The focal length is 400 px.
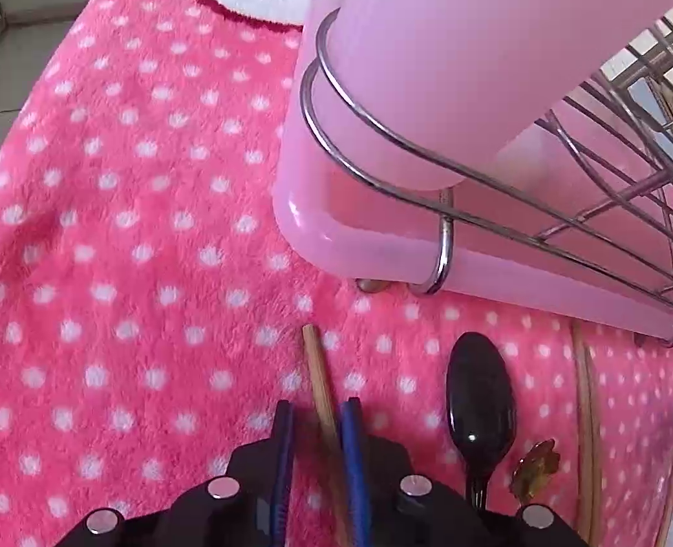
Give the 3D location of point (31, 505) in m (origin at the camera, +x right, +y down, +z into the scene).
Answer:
(-0.095, 0.069, 0.080)

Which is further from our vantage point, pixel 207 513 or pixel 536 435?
pixel 536 435

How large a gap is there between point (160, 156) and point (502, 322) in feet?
0.500

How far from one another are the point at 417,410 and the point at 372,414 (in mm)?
18

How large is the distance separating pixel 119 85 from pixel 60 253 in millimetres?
74

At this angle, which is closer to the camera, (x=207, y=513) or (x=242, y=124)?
(x=207, y=513)

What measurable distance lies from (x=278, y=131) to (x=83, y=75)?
0.089 m

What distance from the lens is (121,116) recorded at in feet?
0.424

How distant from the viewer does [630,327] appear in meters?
0.153

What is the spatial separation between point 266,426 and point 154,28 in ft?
0.575

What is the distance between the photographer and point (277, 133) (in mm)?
151

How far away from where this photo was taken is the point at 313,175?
0.112 meters

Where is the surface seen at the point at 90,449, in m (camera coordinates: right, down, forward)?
(-0.074, 0.052, 0.095)

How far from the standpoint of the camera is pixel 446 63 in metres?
0.072

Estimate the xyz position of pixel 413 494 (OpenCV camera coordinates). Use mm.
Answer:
(17, 47, 74)

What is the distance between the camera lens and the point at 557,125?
0.090 meters

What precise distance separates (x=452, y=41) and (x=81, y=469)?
14.6 centimetres

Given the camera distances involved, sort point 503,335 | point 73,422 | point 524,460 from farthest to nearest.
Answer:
point 503,335
point 524,460
point 73,422

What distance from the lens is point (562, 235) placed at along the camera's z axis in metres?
0.135

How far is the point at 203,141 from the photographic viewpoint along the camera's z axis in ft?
0.459

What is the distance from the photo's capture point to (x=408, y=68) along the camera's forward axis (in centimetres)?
7.7

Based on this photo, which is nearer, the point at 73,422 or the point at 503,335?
the point at 73,422

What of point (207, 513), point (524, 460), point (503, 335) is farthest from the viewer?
point (503, 335)
